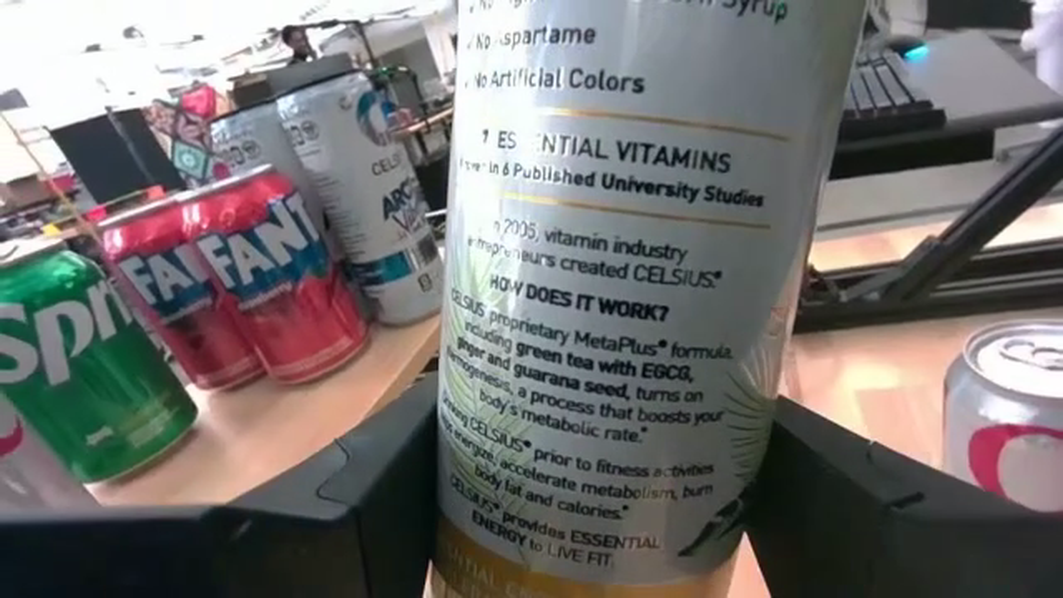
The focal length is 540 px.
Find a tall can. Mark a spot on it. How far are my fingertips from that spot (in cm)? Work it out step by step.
Where the fingertips would meet: pixel (586, 398), depth ≈ 11.0 cm
Tall can: pixel (640, 163), depth ≈ 6.0 cm
Forward = object depth - fingertip depth = 6.0 - 11.0 = -5.0 cm
Right of the fingertips ≈ 0.2 cm
Down from the fingertips ≈ -3.5 cm
Distance = sqrt(forward^2 + right^2 + down^2) = sqrt((-5.0)^2 + 0.2^2 + (-3.5)^2) = 6.1 cm
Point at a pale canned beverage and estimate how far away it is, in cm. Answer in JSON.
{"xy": [1005, 374], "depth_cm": 20.3}
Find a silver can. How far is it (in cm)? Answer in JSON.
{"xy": [39, 484], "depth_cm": 19.1}
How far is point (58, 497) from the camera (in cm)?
19.8
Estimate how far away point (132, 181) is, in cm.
463.5
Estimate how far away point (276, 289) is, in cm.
29.5
